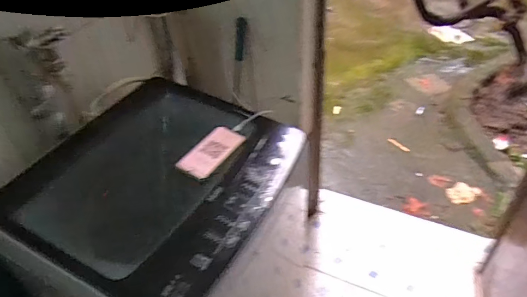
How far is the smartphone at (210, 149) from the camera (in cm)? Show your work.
Edge pixels: (187, 173), (233, 130)
Real span across the line of sight ≈ 13.8 cm
Span in the image = sqrt((233 - 187)^2 + (173 - 130)^2) = 63 px
Focal length ≈ 390 px
Depth = focal length * real span / span in the image = 390 * 13.8 / 63 = 85.4 cm
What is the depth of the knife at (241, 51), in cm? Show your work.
Edge pixels: (241, 16), (238, 95)
Real span across the line of sight ≈ 26.0 cm
Span in the image = sqrt((241 - 238)^2 + (95 - 16)^2) = 79 px
Depth = focal length * real span / span in the image = 390 * 26.0 / 79 = 128.4 cm
